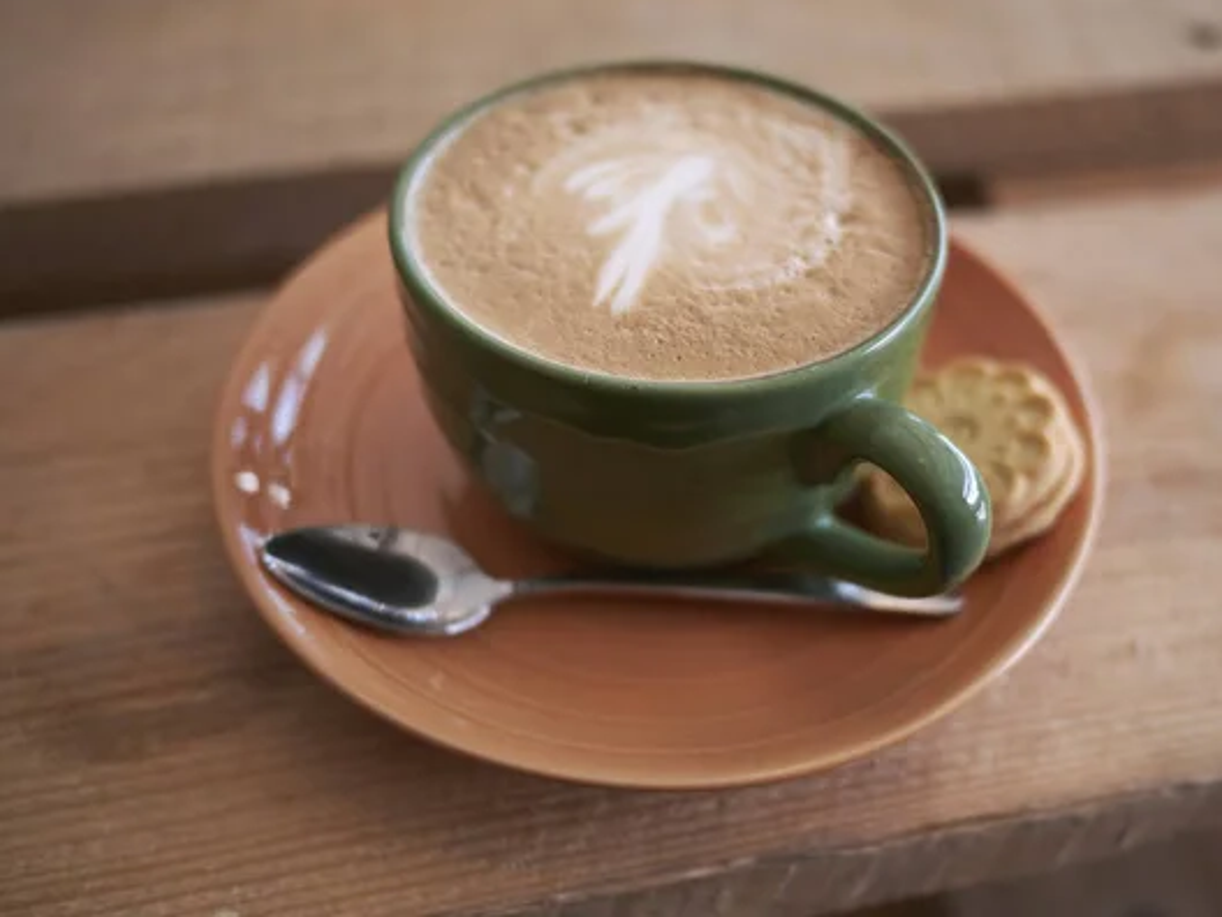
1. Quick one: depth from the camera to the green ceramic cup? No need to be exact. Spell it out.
thirty-two centimetres
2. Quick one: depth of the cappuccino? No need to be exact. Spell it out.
thirty-five centimetres
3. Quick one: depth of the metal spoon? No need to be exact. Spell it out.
thirty-five centimetres
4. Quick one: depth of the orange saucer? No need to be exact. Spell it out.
thirty-four centimetres
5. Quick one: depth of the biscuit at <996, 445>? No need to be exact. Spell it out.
thirty-seven centimetres
